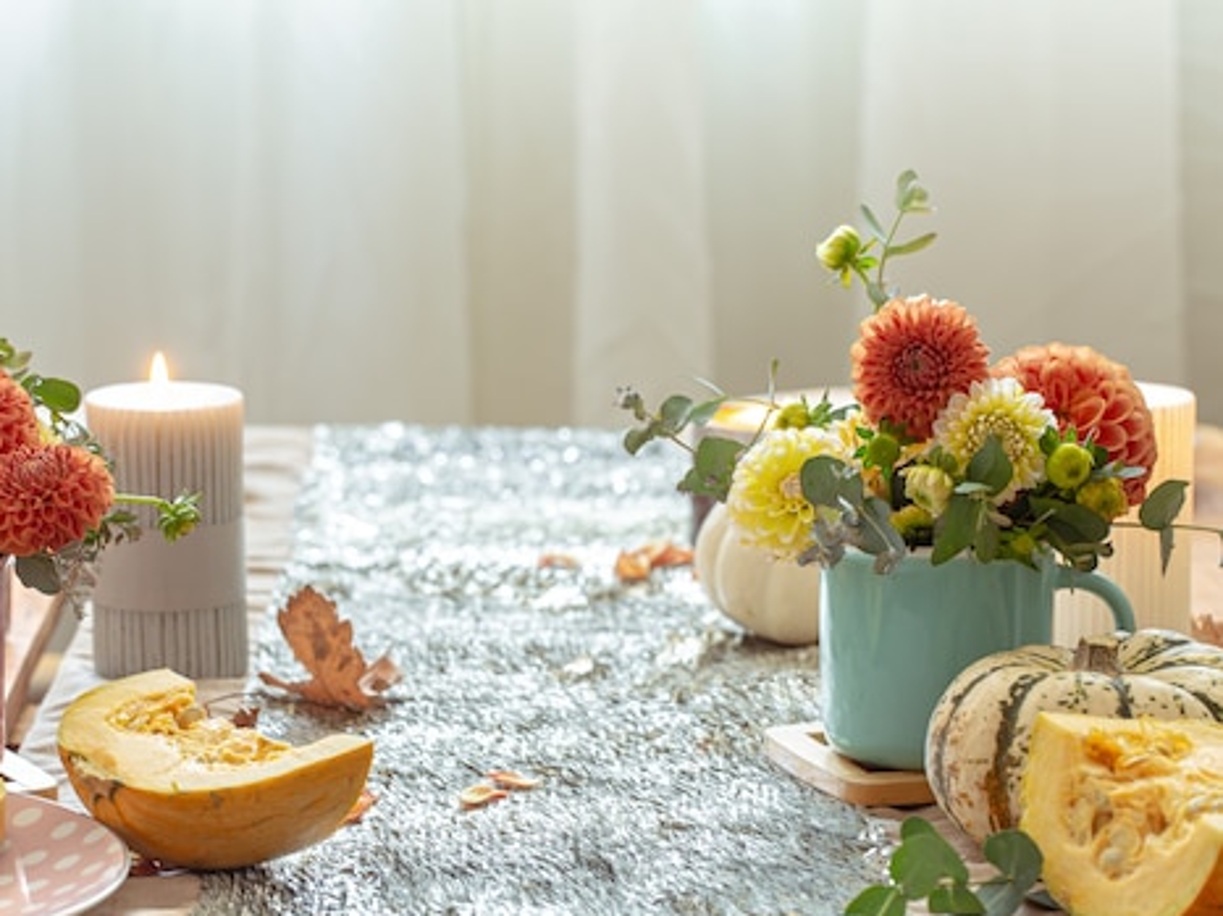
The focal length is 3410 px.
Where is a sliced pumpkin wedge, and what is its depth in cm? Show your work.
Position in the image: (203, 775)
Endpoints: (59, 741), (347, 812)
Size in pixels = √((347 − 59)² + (812 − 741)²) = 297 px
True size ≈ 10.6 cm
Depth = focal length × true size ÷ size in pixels = 3410 × 10.6 ÷ 297 = 121.7 cm
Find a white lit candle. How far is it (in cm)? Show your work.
Position in the image: (190, 568)
Endpoints: (158, 353), (177, 670)
Size in pixels = √((177 − 158)² + (670 − 353)²) = 318 px
True size ≈ 14.1 cm
Depth = focal length × true size ÷ size in pixels = 3410 × 14.1 ÷ 318 = 151.2 cm
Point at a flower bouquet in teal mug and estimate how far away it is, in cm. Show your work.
Position in the image: (930, 492)
Endpoints: (888, 765), (925, 187)
Size in pixels = √((925 − 888)² + (765 − 187)²) = 579 px
True size ≈ 22.0 cm
Depth = focal length × true size ÷ size in pixels = 3410 × 22.0 ÷ 579 = 129.6 cm
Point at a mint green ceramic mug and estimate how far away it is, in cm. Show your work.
Position in the image: (925, 641)
Endpoints: (820, 694), (1093, 573)
Size in pixels = √((1093 − 820)² + (694 − 573)²) = 299 px
True size ≈ 11.5 cm
Depth = focal length × true size ÷ size in pixels = 3410 × 11.5 ÷ 299 = 131.2 cm
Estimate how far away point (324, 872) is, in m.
1.236
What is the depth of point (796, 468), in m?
1.296
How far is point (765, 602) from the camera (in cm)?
155.7
